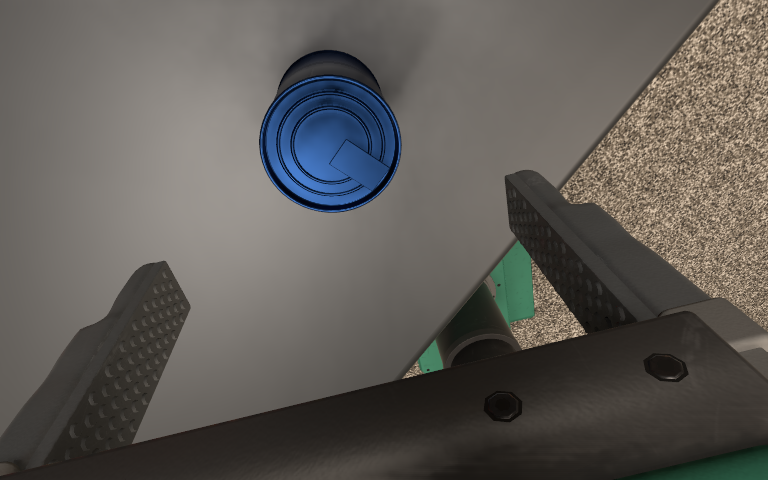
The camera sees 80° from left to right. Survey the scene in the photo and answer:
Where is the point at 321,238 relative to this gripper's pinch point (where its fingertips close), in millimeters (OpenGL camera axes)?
(-28, 2, -160)

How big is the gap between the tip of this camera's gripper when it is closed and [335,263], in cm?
17.2

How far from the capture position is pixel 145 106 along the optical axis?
25.9cm

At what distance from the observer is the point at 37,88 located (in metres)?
0.25

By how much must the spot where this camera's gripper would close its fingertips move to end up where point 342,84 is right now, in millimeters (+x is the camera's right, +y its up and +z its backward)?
(-3, 66, -39)

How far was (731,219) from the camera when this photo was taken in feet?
4.62

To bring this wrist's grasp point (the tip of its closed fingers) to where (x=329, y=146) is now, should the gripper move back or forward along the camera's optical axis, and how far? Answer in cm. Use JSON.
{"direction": "forward", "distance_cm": 5.2}

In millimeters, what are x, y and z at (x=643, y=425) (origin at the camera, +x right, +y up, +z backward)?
(29, -21, -52)

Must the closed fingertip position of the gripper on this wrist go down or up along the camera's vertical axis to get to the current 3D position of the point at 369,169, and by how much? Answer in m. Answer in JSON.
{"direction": "up", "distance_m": 0.033}

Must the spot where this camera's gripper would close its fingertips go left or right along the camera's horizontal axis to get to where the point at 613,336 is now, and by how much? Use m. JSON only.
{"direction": "right", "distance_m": 0.046}

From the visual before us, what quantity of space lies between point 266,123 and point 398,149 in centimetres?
5.7

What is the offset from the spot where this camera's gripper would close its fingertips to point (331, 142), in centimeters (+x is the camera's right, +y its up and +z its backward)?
(-0.9, 4.4, -5.1)

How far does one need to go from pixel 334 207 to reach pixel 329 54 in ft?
0.29

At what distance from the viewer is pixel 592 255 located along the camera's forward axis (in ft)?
0.33

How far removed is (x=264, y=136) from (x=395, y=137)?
0.06 metres

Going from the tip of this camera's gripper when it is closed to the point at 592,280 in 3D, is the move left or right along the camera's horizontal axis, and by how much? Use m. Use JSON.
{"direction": "right", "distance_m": 0.058}

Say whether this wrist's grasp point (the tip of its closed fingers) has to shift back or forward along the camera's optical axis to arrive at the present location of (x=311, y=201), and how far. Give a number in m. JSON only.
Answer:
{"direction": "forward", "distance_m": 0.063}

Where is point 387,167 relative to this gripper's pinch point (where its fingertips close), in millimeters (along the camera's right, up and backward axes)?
(16, 34, -57)

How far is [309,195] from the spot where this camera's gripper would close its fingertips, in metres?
0.07

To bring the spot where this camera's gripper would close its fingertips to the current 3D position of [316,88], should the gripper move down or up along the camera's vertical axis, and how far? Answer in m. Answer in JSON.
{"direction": "up", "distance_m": 0.064}
